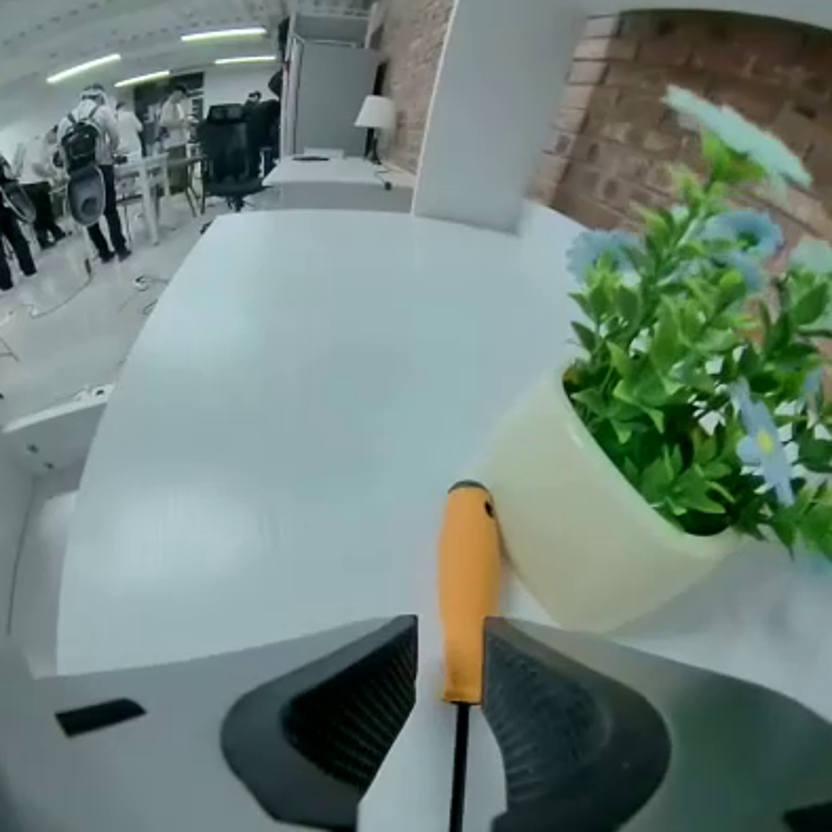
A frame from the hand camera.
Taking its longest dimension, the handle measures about 9.5 cm.
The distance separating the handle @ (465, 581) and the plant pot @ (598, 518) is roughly 6.0 cm.
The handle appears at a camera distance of 12.8 cm.
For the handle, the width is 2.5 cm.
